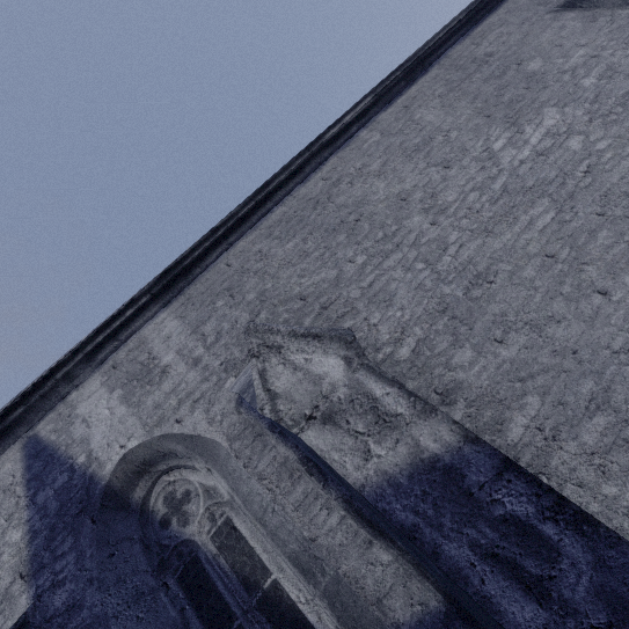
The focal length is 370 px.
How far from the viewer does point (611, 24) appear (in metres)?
4.86

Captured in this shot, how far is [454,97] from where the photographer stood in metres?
4.93

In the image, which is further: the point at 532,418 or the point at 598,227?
the point at 598,227

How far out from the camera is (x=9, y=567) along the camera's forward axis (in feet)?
9.96

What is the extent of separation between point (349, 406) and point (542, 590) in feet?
3.15

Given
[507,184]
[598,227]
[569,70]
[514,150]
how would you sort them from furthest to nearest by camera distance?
[569,70] > [514,150] > [507,184] > [598,227]

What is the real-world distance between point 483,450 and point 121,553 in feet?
9.96

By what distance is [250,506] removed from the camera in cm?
289

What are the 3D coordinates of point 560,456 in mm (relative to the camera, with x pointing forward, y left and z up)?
(2338, -1635, -950)

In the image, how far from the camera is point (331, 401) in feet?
5.79

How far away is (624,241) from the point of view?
3081 mm

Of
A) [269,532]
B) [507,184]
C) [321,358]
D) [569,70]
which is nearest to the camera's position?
[321,358]

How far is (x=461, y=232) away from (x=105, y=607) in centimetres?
429

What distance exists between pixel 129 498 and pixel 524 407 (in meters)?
3.35

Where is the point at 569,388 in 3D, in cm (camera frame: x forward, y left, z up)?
(256, -184, -54)

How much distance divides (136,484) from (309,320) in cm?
216

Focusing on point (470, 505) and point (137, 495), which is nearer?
point (470, 505)

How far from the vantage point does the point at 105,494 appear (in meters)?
3.18

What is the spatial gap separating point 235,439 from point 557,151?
4317mm

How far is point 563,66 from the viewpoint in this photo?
15.3 ft

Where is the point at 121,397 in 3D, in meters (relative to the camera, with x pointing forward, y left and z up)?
(3.70, 1.90, -0.83)

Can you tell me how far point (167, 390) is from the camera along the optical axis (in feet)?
11.8

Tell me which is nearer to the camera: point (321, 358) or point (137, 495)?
point (321, 358)
